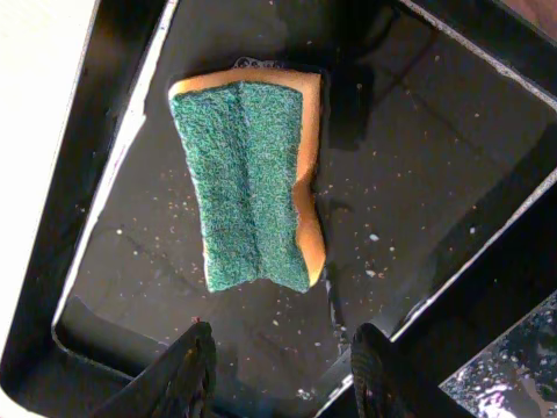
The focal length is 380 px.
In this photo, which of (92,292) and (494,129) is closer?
(494,129)

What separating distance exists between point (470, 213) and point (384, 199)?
41 mm

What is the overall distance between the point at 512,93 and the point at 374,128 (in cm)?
5.6

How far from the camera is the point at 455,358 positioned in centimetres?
17.9

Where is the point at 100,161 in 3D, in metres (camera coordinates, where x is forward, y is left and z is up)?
(0.176, 0.083, 0.022)

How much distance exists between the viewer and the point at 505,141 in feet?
0.52

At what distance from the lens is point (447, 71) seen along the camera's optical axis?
0.15 meters

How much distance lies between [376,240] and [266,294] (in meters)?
0.07

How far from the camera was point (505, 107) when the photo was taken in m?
0.15

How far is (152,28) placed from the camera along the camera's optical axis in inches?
5.90

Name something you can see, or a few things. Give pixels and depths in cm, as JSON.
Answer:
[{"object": "wet rectangular black tray", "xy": [432, 174], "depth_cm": 16.8}]

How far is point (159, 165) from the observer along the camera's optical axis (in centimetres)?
17.8

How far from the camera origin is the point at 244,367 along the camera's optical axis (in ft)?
0.78

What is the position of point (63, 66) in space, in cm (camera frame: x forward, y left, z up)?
(16.0, 9.1, 6.0)

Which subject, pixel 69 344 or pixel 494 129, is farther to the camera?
pixel 69 344

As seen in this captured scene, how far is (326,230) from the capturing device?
0.611 feet

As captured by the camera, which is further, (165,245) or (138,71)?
(165,245)

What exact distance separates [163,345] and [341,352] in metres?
0.11
